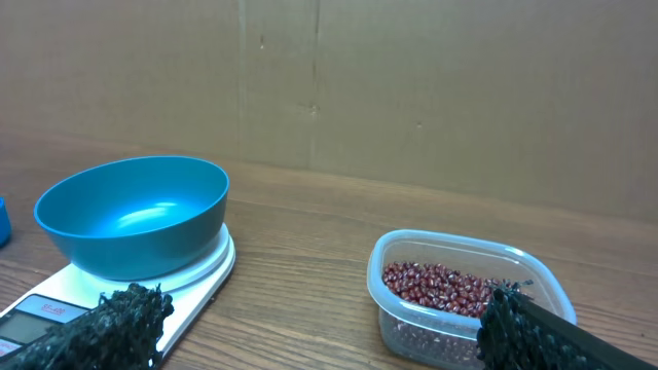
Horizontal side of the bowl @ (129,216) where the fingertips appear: right
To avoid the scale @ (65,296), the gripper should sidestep right.
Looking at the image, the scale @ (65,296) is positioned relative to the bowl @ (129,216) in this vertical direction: down.
